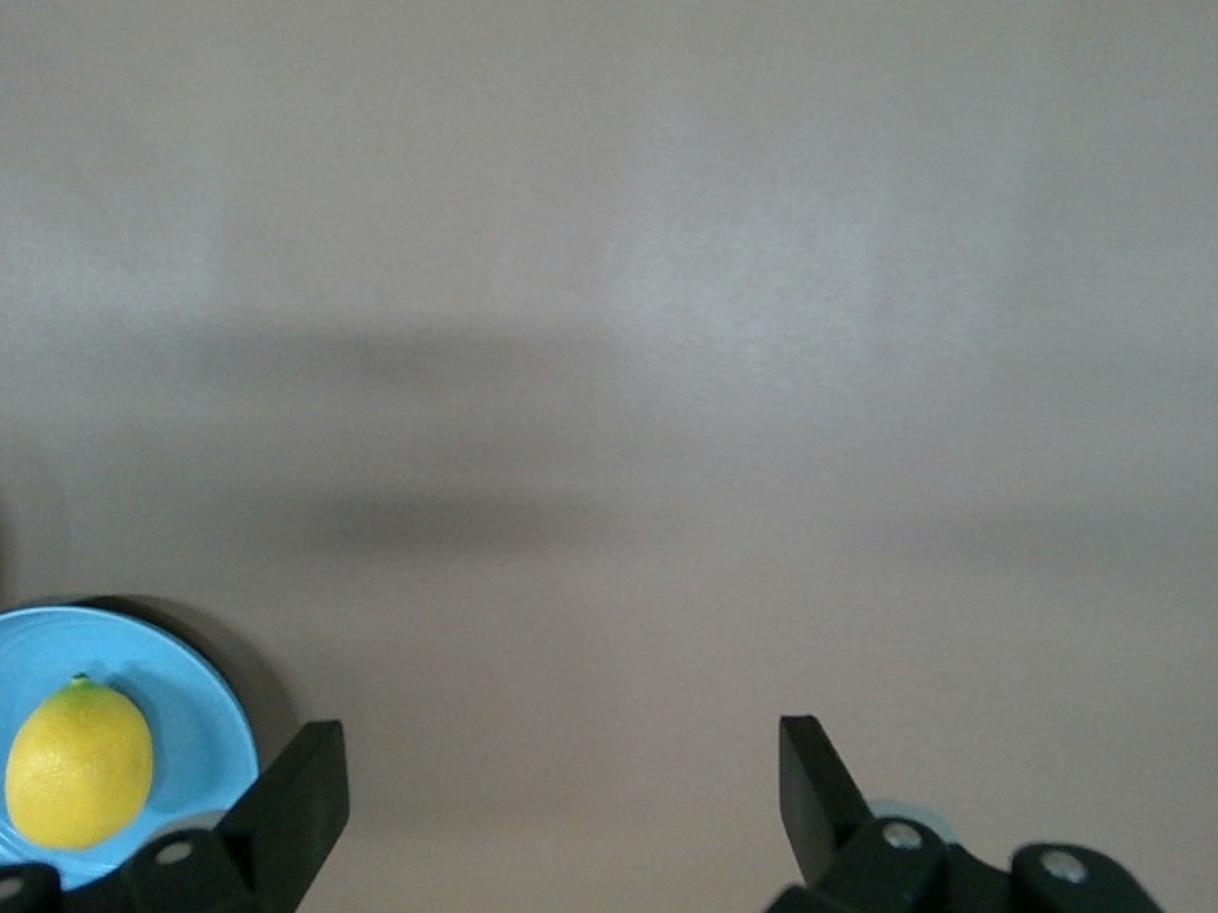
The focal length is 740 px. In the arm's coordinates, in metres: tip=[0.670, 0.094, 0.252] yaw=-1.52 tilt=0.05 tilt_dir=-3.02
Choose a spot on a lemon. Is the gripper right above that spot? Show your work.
Lemon: at (78, 775)
Spot straight below the gripper: (587, 490)
Offset right in the image ≈ -0.264 m
Offset up in the image ≈ -0.134 m
Image right, in the arm's axes = (cos(yaw), sin(yaw)) = (cos(-1.52), sin(-1.52)) = (0.051, -0.999)
Image up, in the arm's axes = (-sin(yaw), cos(yaw)) = (0.999, 0.051)
Move = offset right × image right + offset up × image up = -0.264 × (0.051, -0.999) + (-0.134) × (0.999, 0.051) = (-0.147, 0.257) m
Goal = tip + move = (0.670, 0.094) + (-0.147, 0.257) = (0.523, 0.351) m
Length of the move = √((-0.147)² + 0.257²) = 0.296 m
Lined up (within 0.02 m)? 0.296 ≥ 0.02, so no
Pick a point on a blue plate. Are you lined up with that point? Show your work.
Blue plate: at (204, 756)
Spot straight below the gripper: (587, 490)
Offset right in the image ≈ -0.228 m
Offset up in the image ≈ -0.155 m
Image right, in the arm's axes = (cos(yaw), sin(yaw)) = (cos(-1.52), sin(-1.52)) = (0.051, -0.999)
Image up, in the arm's axes = (-sin(yaw), cos(yaw)) = (0.999, 0.051)
Move = offset right × image right + offset up × image up = -0.228 × (0.051, -0.999) + (-0.155) × (0.999, 0.051) = (-0.166, 0.220) m
Goal = tip + move = (0.670, 0.094) + (-0.166, 0.220) = (0.504, 0.314) m
Length of the move = √((-0.166)² + 0.220²) = 0.276 m
Lined up (within 0.02 m)? 0.276 ≥ 0.02, so no
